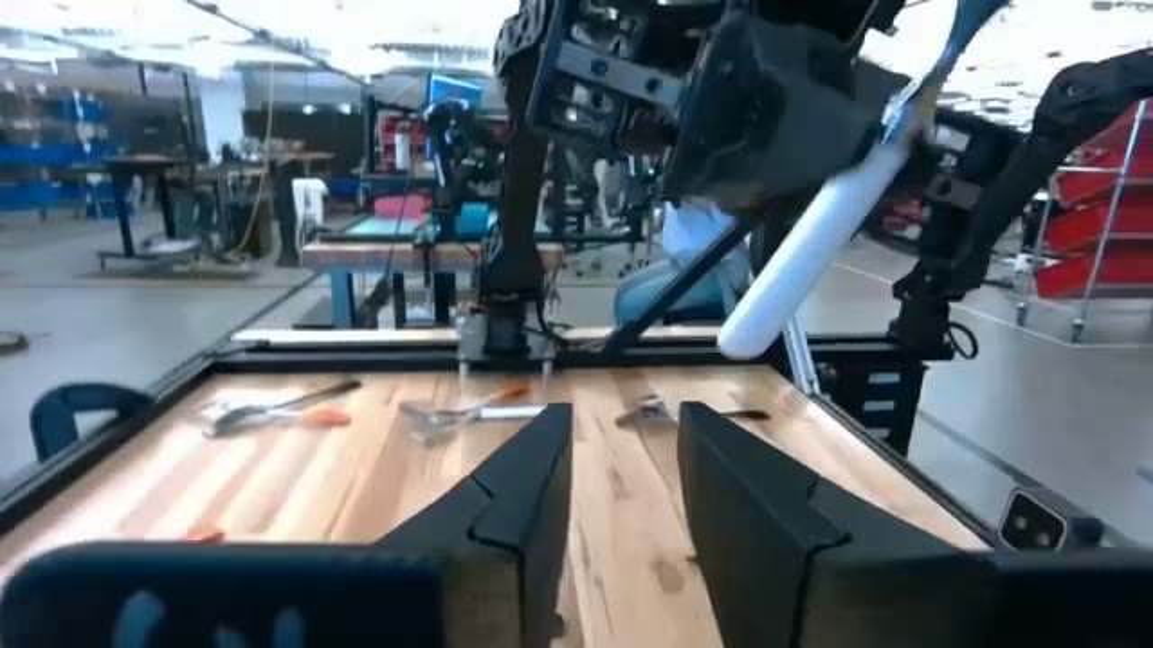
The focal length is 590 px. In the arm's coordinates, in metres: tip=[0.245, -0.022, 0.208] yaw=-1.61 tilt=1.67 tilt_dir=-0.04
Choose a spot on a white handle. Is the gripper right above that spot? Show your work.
White handle: pixel (820, 236)
Spot straight below the gripper: below the image
Error right in the image ≈ 0.058 m
Error up in the image ≈ 0.067 m
Image right, in the arm's axes = (cos(yaw), sin(yaw)) = (cos(-1.61), sin(-1.61)) = (-0.039, -0.999)
Image up, in the arm's axes = (-sin(yaw), cos(yaw)) = (0.999, -0.039)
Move = error right × image right + error up × image up = 0.058 × (-0.039, -0.999) + 0.067 × (0.999, -0.039) = (0.065, -0.061) m
New position = tip + move = (0.245, -0.022) + (0.065, -0.061) = (0.310, -0.083) m
Distance to move = √(0.065² + (-0.061)²) = 0.089 m
Lined up (within 0.02 m)? 0.089 ≥ 0.02, so no
